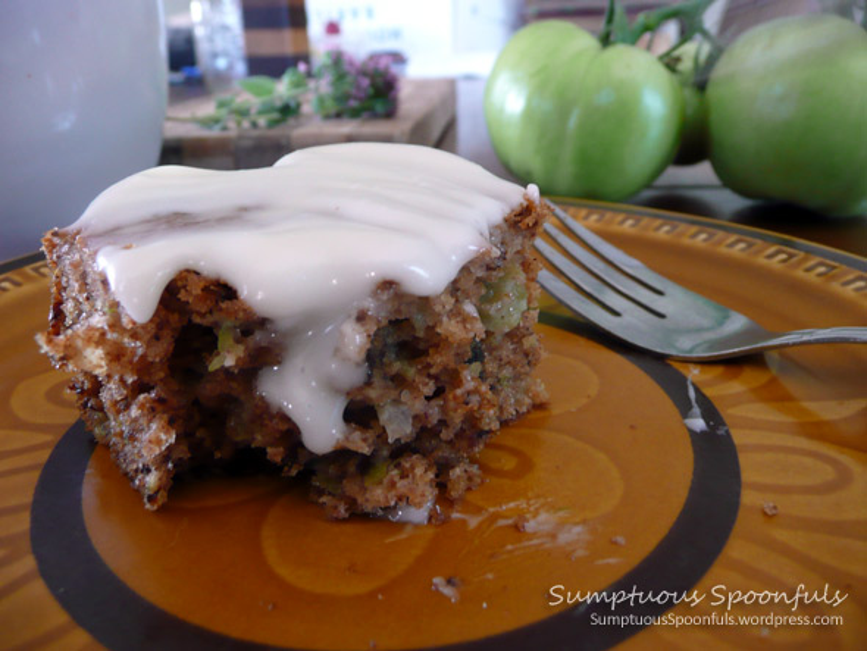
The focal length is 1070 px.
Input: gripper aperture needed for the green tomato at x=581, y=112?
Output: 6.8 cm
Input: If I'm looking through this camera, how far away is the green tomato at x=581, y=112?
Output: 35.6 cm
